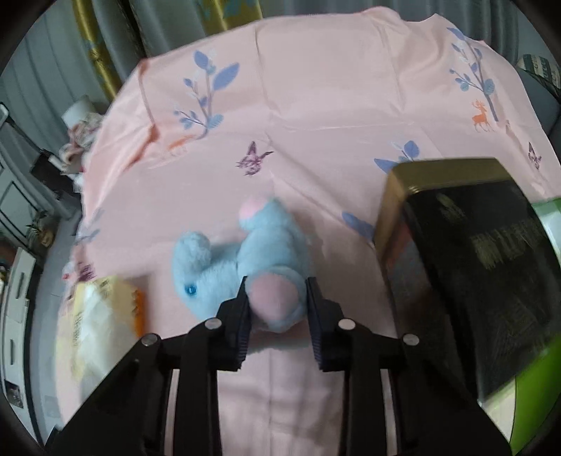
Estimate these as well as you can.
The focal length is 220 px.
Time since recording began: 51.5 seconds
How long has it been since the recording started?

51.5 seconds

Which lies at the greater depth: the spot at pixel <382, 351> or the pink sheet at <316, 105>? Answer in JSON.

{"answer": "pink sheet at <316, 105>"}

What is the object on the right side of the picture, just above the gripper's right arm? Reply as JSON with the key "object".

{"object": "dark, shiny box-shaped item"}

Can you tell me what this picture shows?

A black two-fingered gripper reaches towards a soft light-blue and pink object on a pink cloth printed with plants and animals, with a dark shiny box to the right and a yellow and white item to the left.

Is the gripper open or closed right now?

The gripper is open, with a gap between its two fingers.

